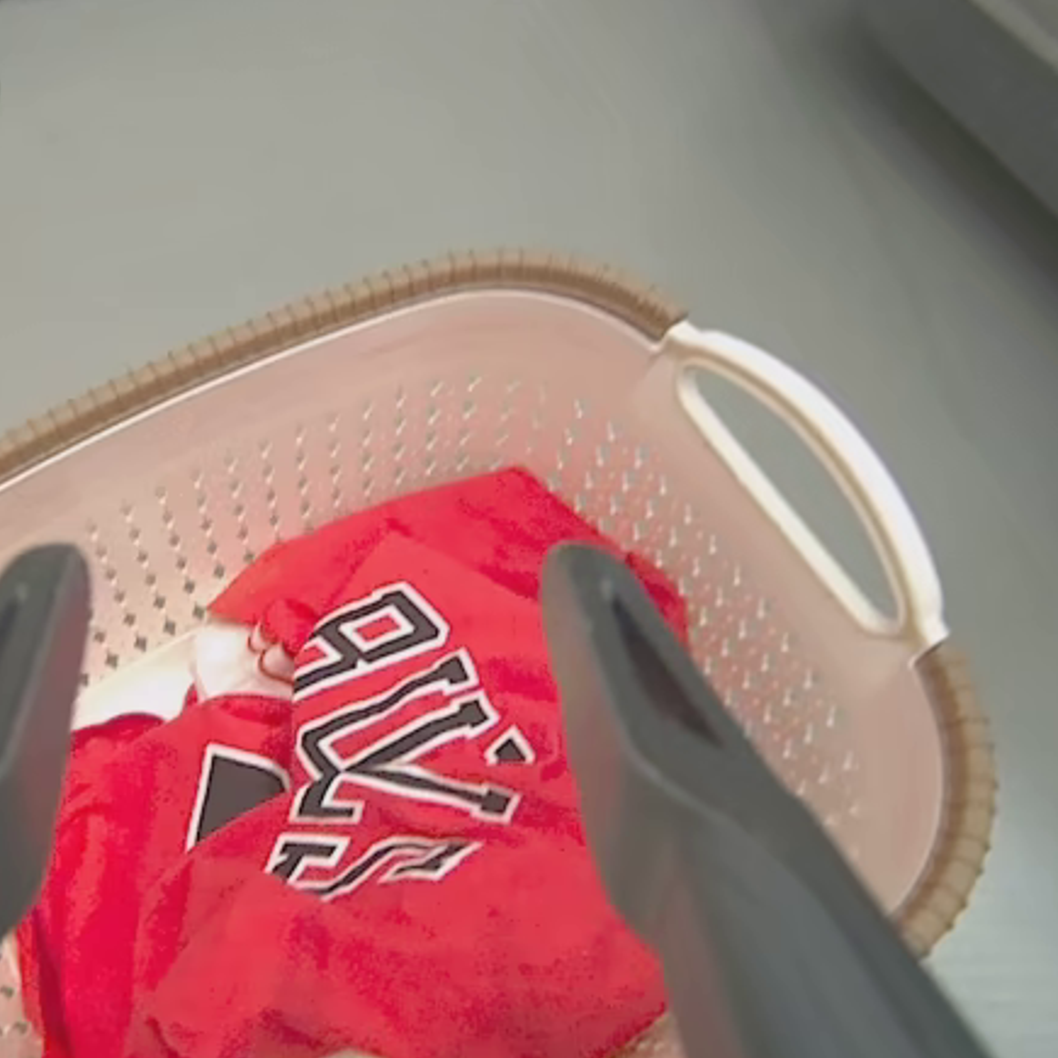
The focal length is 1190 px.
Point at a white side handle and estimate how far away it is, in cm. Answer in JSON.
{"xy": [704, 356], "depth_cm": 34.0}
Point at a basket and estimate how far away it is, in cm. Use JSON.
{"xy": [487, 361], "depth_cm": 39.1}
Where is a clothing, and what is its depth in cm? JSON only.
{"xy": [324, 891], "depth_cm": 32.9}
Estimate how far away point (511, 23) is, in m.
0.636
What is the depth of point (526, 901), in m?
0.314
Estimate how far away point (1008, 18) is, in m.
0.466
